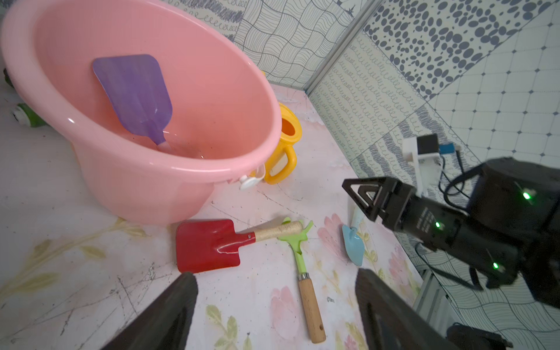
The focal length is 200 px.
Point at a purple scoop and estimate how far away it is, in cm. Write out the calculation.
Position in the image: (129, 75)
Opposite edges: (113, 109), (164, 82)
Size in pixels = √((164 - 113)² + (109 - 82)²) = 58 px
Real size ≈ 6.8 cm
Distance from the camera = focal length × real size / size in pixels = 200 × 6.8 / 58 = 23.4 cm
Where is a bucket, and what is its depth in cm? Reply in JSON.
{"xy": [160, 28], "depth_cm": 23.2}
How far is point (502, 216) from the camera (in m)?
0.203
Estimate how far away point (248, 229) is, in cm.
34.2
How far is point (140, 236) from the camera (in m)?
0.254
